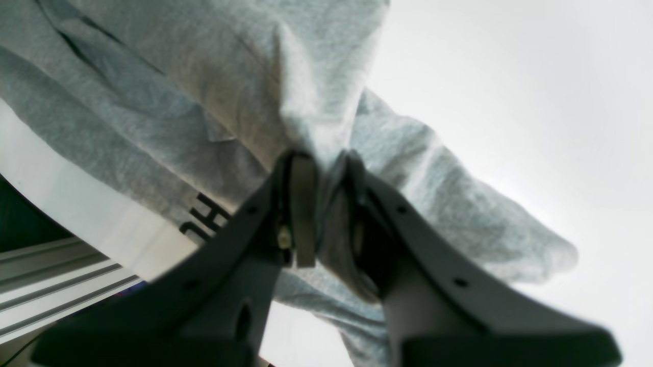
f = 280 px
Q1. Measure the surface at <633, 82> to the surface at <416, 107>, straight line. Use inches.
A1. 5.1

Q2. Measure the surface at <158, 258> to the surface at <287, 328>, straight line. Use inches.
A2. 4.5

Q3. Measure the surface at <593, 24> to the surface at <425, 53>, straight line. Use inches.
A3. 3.9

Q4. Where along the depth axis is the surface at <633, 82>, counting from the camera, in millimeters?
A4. 169

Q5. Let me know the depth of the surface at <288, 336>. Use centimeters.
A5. 20.8

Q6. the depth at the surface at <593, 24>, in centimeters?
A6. 16.8

